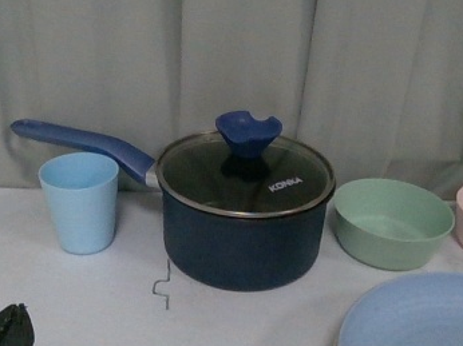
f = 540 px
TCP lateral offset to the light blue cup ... 12 cm left.
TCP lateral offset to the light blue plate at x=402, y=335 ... 17 cm right.
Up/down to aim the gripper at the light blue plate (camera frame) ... Down.
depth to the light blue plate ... 44 cm.
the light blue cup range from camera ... 50 cm.
